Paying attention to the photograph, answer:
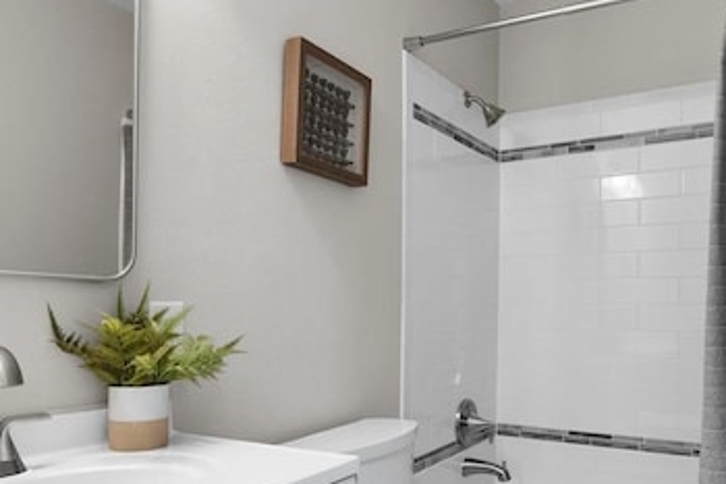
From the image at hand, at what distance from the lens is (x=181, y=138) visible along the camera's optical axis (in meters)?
1.47

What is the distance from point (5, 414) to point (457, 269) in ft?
5.57

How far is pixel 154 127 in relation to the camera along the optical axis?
56.1 inches

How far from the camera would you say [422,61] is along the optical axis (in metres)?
2.35

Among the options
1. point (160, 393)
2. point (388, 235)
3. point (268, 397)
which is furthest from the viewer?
point (388, 235)

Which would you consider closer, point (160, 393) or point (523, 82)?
point (160, 393)

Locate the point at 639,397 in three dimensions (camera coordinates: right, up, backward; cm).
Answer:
(108, -61, -244)

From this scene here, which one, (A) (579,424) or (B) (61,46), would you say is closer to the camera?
(B) (61,46)

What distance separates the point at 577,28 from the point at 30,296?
2.39m

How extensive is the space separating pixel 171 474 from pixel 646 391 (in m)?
1.98

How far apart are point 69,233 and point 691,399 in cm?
215

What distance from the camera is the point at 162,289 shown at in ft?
4.58

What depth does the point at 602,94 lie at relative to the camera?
2701 mm

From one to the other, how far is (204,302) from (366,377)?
656 mm

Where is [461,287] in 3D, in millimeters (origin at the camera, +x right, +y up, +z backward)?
(387, -182, -2527)

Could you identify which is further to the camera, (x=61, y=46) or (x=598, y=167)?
(x=598, y=167)

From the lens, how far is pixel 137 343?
1221 millimetres

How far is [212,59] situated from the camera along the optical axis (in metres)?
1.55

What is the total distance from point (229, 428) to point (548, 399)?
5.25ft

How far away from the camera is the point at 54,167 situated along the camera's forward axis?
1.26 meters

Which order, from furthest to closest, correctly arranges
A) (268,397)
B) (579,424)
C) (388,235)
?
(579,424)
(388,235)
(268,397)

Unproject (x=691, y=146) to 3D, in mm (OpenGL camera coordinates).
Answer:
(1248, 356, -2459)

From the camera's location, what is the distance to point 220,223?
5.00 feet
